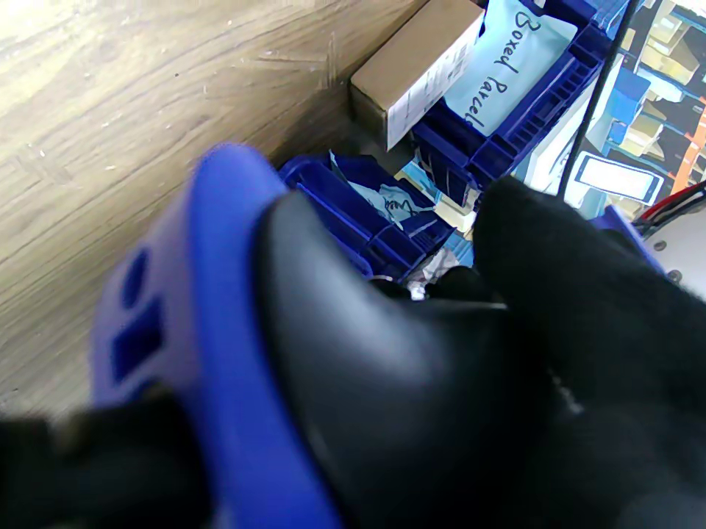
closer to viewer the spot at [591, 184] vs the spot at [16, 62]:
spot at [16, 62]
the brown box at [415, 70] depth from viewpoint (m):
0.331
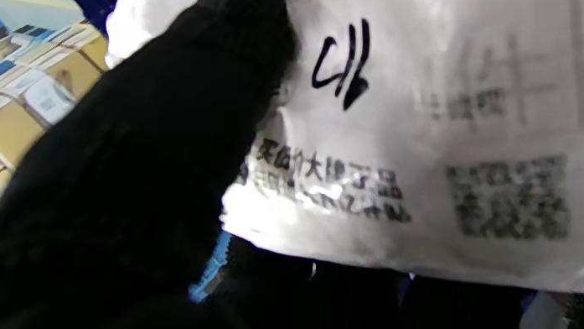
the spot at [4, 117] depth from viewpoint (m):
0.531
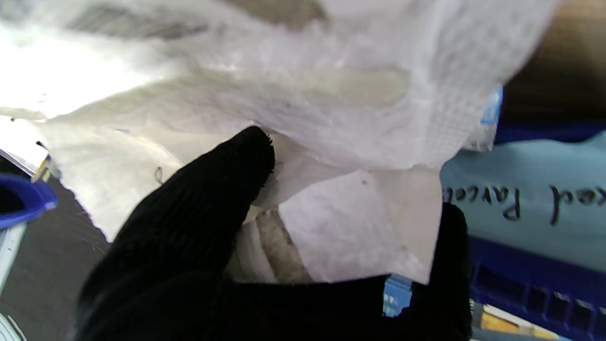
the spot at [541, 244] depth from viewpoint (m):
0.173
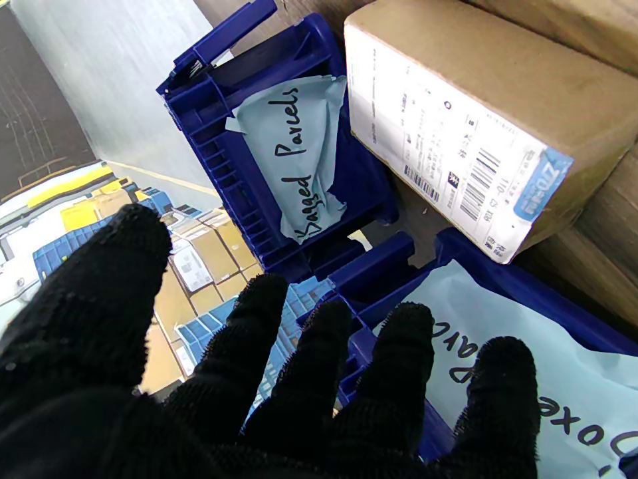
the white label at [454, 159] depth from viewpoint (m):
0.175
